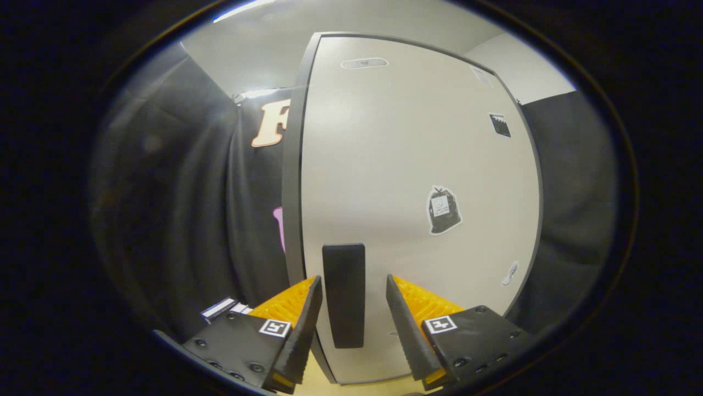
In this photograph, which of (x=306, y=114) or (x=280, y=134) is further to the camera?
(x=280, y=134)

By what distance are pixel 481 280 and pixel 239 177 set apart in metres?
0.87

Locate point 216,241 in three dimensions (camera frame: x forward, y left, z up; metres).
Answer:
(0.605, 0.622, -0.183)

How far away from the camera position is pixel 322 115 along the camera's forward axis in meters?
0.14

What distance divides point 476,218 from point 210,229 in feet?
2.88

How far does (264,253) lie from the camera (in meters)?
0.63

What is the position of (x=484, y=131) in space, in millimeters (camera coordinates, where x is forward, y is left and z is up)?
(154, -150, 99)

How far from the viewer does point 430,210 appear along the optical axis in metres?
0.15

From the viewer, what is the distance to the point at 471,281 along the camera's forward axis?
152 mm

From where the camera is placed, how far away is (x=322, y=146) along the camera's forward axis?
0.14 m

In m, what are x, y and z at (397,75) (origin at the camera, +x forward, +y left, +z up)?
(0.151, -0.047, 0.172)

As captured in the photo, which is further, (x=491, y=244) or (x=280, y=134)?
(x=280, y=134)

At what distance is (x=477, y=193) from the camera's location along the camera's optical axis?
0.501 ft

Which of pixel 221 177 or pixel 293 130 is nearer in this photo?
pixel 293 130

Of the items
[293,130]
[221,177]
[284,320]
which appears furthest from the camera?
[221,177]

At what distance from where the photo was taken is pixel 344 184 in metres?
0.14

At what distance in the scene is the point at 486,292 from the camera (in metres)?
0.15

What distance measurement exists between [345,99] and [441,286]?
0.23 m

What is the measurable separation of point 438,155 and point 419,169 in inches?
1.07

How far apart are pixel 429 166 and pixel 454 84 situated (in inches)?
5.97

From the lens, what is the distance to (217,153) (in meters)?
0.63

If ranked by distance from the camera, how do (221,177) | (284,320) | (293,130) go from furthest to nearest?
(221,177), (293,130), (284,320)

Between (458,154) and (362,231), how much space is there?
0.13 metres
